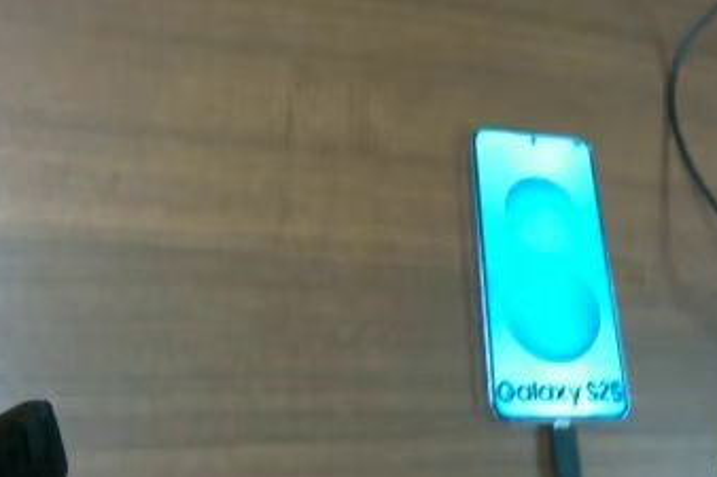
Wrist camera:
[INFO] distance from fingertips to the phone: 9.9 inches
